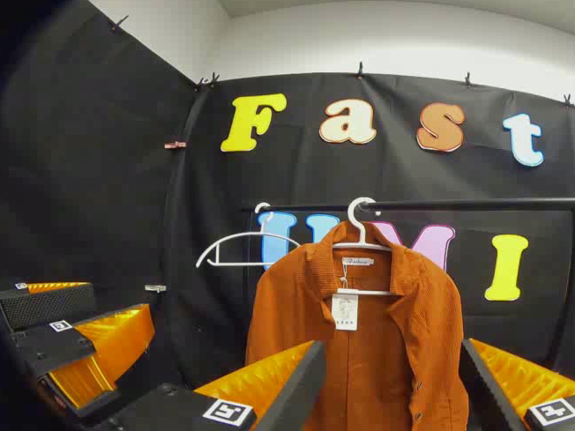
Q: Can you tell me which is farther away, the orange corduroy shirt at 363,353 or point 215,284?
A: point 215,284
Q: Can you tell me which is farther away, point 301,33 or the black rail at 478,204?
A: point 301,33
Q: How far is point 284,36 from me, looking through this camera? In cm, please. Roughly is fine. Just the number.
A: 144
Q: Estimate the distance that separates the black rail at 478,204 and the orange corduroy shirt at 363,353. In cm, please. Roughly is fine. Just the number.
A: 40
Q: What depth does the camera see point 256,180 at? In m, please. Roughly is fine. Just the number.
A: 1.15
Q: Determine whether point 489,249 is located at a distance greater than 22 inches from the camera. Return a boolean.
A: true
